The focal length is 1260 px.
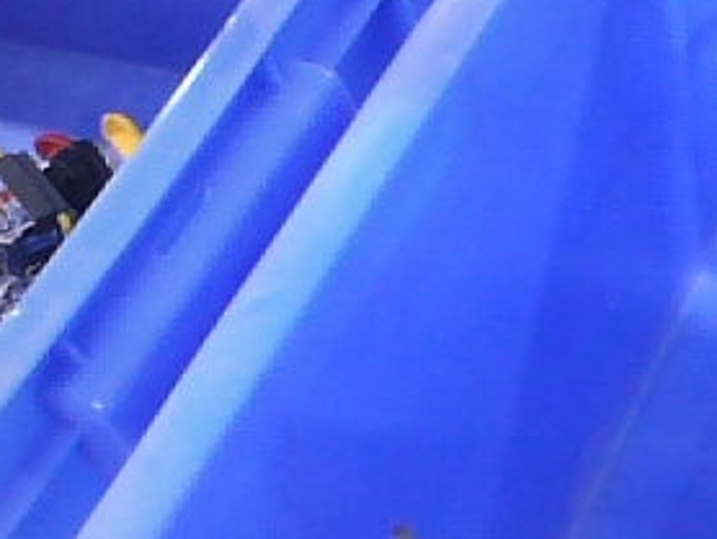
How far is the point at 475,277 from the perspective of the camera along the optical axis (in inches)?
11.14

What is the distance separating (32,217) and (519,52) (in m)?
0.229

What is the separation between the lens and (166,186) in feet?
0.905

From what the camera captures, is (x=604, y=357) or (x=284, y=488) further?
(x=604, y=357)

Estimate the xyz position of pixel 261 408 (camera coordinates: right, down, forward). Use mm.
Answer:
(-18, 26, 232)

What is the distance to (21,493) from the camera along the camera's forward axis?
0.265 metres

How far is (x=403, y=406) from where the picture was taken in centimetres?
26.8

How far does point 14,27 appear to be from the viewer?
0.579 meters

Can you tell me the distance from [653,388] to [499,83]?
0.137m

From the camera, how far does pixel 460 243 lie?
0.899 feet

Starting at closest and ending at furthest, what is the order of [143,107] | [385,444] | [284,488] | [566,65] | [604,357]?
[284,488] < [385,444] < [566,65] < [604,357] < [143,107]

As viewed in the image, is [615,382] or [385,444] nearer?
[385,444]

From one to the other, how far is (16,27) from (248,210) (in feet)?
1.093

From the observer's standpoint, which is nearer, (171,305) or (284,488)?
(284,488)

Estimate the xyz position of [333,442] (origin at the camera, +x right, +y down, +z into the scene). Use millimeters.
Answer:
(-5, 34, 250)

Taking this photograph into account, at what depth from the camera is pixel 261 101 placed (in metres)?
0.293

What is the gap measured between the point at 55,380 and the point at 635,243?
6.64 inches

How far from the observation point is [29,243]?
0.452 meters

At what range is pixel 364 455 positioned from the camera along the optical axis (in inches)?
10.24

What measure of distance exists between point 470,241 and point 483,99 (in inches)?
1.23

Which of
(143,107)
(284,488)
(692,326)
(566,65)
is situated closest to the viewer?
(284,488)

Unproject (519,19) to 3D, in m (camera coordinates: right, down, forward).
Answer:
(0.035, -0.054, 0.274)

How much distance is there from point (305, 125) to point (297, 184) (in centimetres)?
1.4
